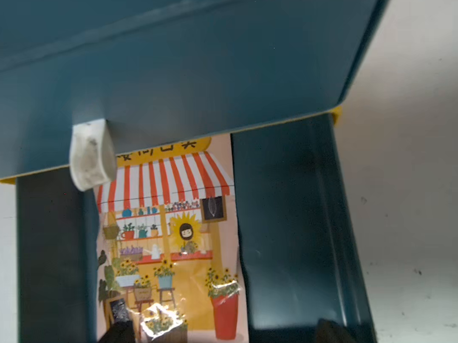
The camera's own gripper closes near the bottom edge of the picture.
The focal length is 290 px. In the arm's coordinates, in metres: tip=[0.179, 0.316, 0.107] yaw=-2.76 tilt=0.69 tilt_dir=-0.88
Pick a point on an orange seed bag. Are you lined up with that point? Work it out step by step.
Orange seed bag: pixel (170, 255)
Spot straight below the gripper: (258, 285)
Gap right in the picture ≈ -0.061 m
Gap up in the picture ≈ 0.016 m
Picture right, in the arm's axes = (cos(yaw), sin(yaw)) = (cos(-2.76), sin(-2.76)) = (-0.928, -0.372)
Picture up, in the arm's axes = (-sin(yaw), cos(yaw)) = (0.372, -0.928)
Move = gap right × picture right + gap up × picture up = -0.061 × (-0.928, -0.372) + 0.016 × (0.372, -0.928) = (0.063, 0.008) m
Goal = tip + move = (0.179, 0.316) + (0.063, 0.008) = (0.242, 0.324) m
Length of the move = √(0.063² + 0.008²) = 0.064 m
Lined up (within 0.02 m)? 0.064 ≥ 0.02, so no
